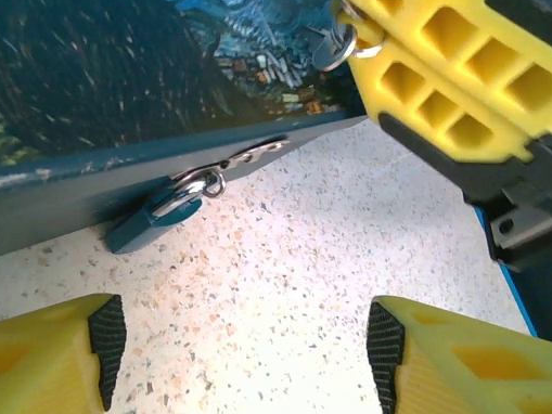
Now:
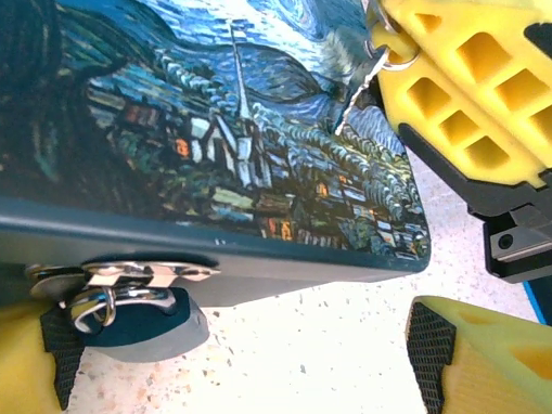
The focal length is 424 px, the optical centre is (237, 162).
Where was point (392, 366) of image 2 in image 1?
[344, 233]
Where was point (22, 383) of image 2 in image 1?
on the gripper
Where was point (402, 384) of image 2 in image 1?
[354, 249]
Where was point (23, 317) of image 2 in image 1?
on the gripper
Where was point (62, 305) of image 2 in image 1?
on the gripper
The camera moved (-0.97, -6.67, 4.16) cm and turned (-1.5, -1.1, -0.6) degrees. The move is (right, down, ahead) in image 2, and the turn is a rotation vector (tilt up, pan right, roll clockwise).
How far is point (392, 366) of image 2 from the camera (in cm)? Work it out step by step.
Match in image 1: (344, 233)
Lens distortion: small
Corrected for the turn = (344, 233) rotated by (1.5, 1.1, 0.6) degrees = (352, 223)
Shift in y = 223 - 366 = -143 px
Pixels from centre = 223 - 162 = 61 px
Depth = (focal length * move down - pixels from centre * move ahead) / shift = (424 * (-6.67) - 61 * 4.16) / (-143) = (-2828.08 - 253.76) / (-143) = -3081.84 / (-143) = 21.6 cm
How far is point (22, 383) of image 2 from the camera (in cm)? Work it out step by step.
Match in image 1: it moves with the camera, so can't triangulate
Depth by eye ~ 6.9 cm
